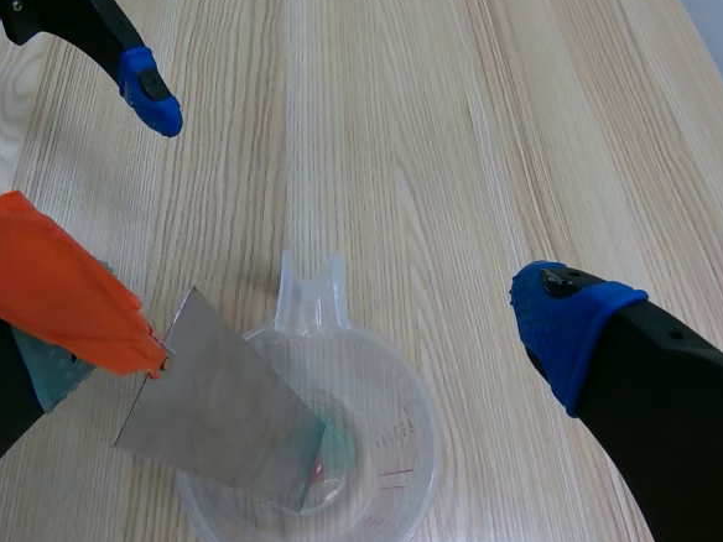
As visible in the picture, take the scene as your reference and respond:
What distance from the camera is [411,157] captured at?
345mm

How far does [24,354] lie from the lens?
8.4 centimetres

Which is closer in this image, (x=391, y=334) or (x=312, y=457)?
(x=312, y=457)

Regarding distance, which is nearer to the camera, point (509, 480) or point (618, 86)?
point (509, 480)

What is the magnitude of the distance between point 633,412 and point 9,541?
26.5 centimetres

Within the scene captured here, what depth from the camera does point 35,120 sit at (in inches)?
12.29

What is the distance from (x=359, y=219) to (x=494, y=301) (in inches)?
3.97

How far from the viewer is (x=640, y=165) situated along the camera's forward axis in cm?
37.4

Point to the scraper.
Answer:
[224, 406]

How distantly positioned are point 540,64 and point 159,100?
1.121ft

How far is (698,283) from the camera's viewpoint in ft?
1.096

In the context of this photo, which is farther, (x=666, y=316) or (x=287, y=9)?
(x=287, y=9)

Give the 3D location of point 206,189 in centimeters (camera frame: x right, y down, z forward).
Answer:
(-10.0, -5.2, 31.0)

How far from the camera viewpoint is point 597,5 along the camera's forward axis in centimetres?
45.3

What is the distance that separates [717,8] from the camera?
55.3 centimetres

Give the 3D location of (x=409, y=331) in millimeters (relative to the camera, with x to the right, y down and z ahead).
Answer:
(28, 36, 289)

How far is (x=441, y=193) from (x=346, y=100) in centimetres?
10.2

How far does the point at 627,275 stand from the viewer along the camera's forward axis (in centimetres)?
32.9
